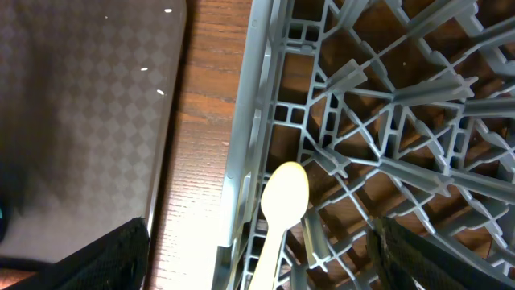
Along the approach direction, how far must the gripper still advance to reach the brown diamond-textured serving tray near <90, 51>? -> Measured along the approach axis, the fingertips are short of the brown diamond-textured serving tray near <90, 51> by 7.3 in.
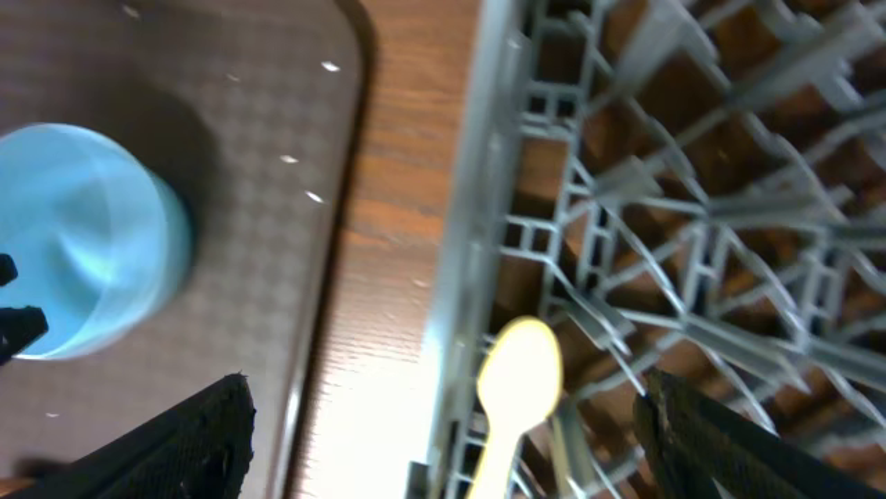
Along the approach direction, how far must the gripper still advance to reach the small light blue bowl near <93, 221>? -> Measured along the approach axis, the fingertips are short of the small light blue bowl near <93, 221> by 7.1 in.
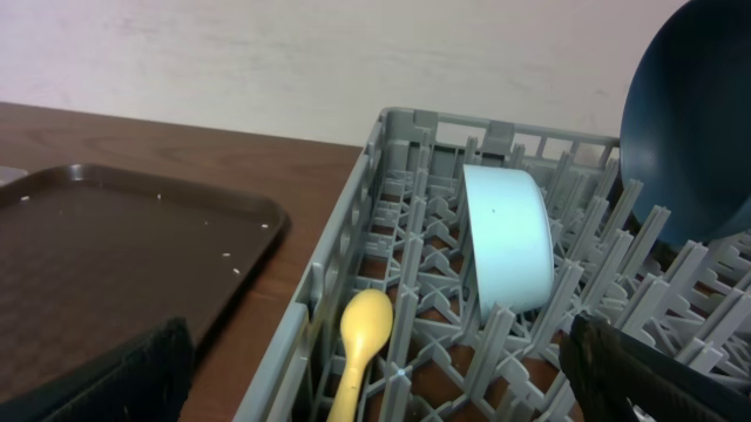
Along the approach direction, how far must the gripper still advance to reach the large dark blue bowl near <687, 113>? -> Measured along the approach axis, the fingertips are short of the large dark blue bowl near <687, 113> by 11.4 in.
